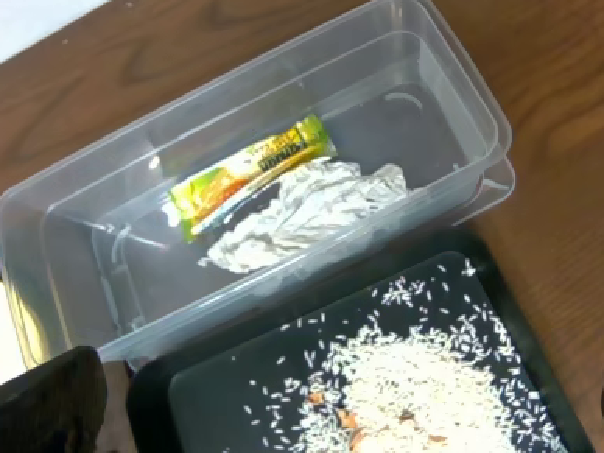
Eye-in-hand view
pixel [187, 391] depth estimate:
39.0 cm
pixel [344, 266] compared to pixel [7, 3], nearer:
Pixel [344, 266]
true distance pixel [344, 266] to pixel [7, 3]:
38.7 cm
